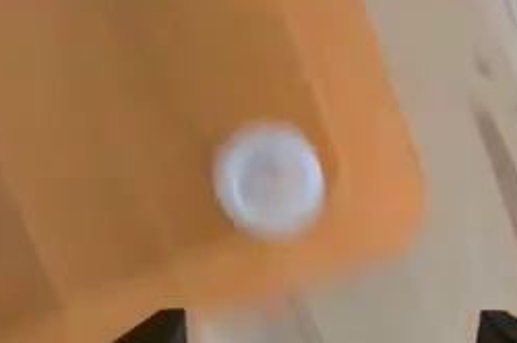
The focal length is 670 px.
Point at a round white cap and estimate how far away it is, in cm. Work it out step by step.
Location: (269, 168)
Opposite edges: (216, 180), (323, 180)
Apparent size = 323 − 216 = 107 px
Real size ≈ 3.2 cm
Distance from the camera = focal length × real size / apparent size = 670 × 3.2 / 107 = 20.0 cm
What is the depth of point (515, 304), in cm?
27.6
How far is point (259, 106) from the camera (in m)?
0.26
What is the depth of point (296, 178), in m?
0.20
